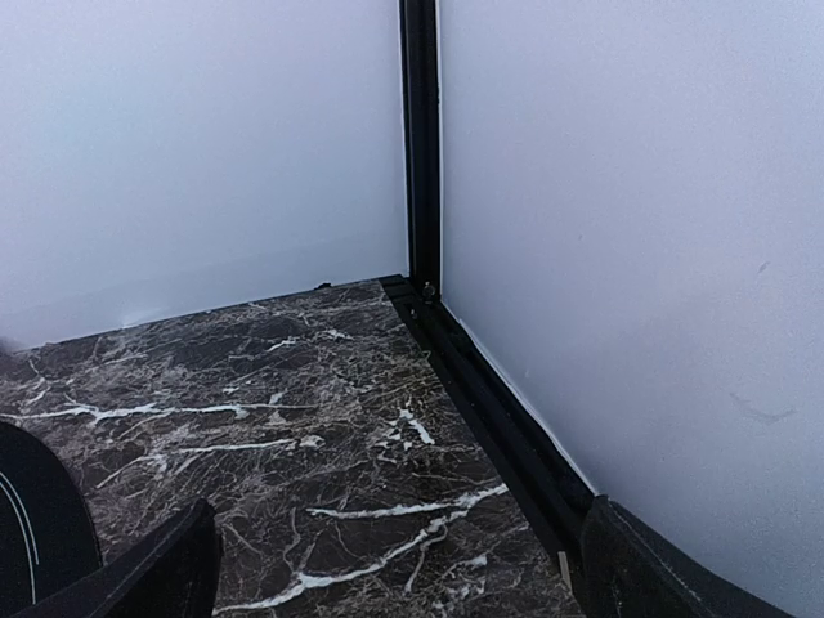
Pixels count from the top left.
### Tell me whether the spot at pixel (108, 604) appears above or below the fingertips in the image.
In the image, the spot at pixel (108, 604) is below the fingertips.

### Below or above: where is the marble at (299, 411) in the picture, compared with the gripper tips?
The marble at (299, 411) appears above the gripper tips in the picture.

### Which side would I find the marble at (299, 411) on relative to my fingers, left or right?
Left!

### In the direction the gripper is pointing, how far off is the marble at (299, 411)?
About 18.7 centimeters along the axis.

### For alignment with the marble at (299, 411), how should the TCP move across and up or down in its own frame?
It's 7.5 centimeters to the left and 11.4 centimeters down in the gripper's frame.

